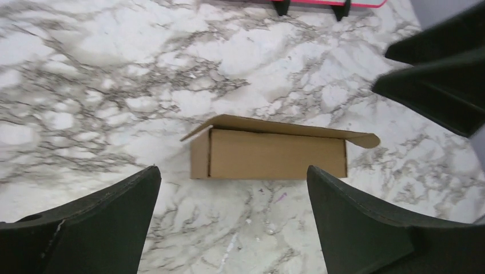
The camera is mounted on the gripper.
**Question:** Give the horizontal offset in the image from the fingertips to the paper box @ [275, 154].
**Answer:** right: 4.2 cm

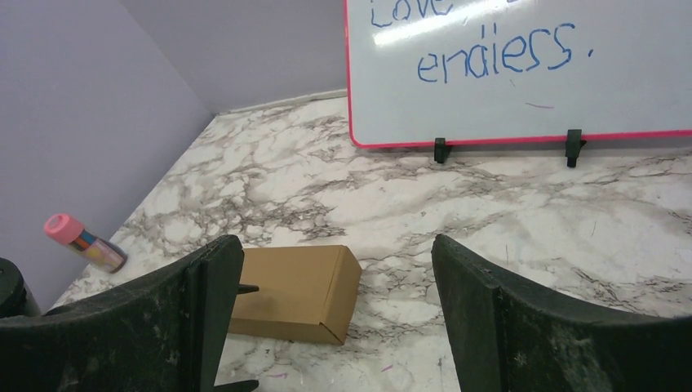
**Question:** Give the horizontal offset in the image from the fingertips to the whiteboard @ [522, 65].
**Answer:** right: 20.8 cm

